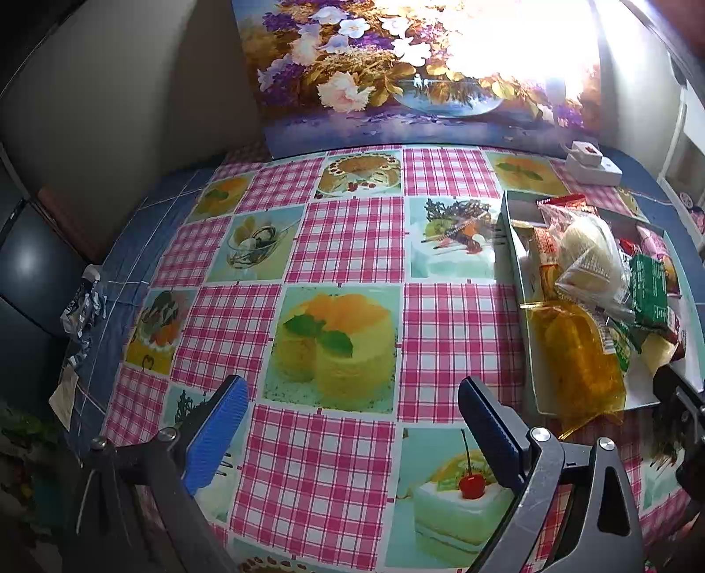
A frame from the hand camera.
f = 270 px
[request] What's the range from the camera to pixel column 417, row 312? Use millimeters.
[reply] I'd estimate 230 millimeters.
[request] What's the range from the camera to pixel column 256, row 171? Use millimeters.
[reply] I'd estimate 423 millimeters.
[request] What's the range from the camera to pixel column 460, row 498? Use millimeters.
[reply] I'd estimate 147 millimeters.
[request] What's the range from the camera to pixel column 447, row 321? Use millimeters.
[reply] I'd estimate 220 millimeters.
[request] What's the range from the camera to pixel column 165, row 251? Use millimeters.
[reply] I'd estimate 371 millimeters.
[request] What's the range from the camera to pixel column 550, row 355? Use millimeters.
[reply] I'd estimate 156 millimeters.
